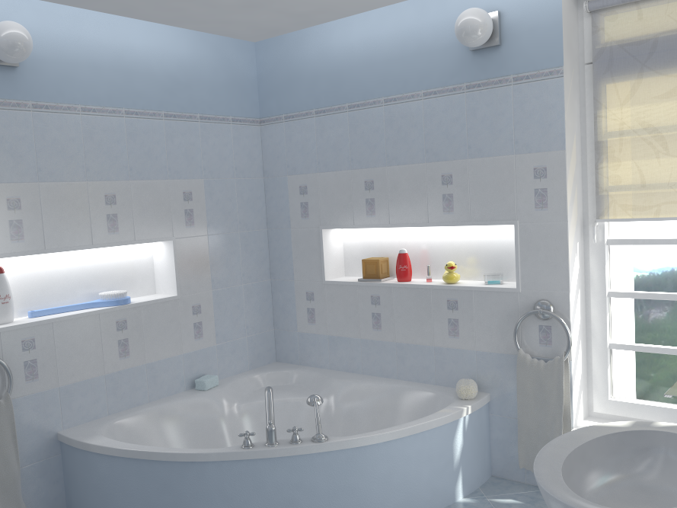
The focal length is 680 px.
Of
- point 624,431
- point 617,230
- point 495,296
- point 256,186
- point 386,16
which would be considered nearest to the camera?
point 624,431

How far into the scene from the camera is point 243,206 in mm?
4252

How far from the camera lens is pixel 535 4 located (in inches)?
125

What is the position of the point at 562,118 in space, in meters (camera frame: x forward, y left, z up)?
(3.15, -1.04, 0.63)

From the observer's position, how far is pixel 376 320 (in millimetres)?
3938

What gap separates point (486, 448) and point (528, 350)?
22.8 inches

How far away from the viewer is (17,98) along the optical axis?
3141 millimetres

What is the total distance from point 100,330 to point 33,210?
70cm

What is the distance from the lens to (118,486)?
306 cm

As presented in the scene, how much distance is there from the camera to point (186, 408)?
374cm

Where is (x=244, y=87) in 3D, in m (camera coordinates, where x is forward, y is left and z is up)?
(4.26, 0.59, 1.05)

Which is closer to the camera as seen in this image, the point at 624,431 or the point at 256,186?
the point at 624,431

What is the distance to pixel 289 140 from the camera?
13.8 feet

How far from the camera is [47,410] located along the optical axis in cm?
326

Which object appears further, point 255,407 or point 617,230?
point 255,407

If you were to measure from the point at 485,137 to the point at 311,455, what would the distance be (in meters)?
1.75

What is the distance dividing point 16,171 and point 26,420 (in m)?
1.17

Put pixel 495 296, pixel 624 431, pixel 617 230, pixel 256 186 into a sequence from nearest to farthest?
pixel 624 431 → pixel 617 230 → pixel 495 296 → pixel 256 186

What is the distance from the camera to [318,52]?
4.01 m

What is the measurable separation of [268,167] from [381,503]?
224cm

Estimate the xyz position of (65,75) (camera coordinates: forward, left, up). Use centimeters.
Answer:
(332, 135, 88)

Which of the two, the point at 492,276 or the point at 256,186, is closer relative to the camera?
the point at 492,276

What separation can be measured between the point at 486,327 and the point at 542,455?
185 cm
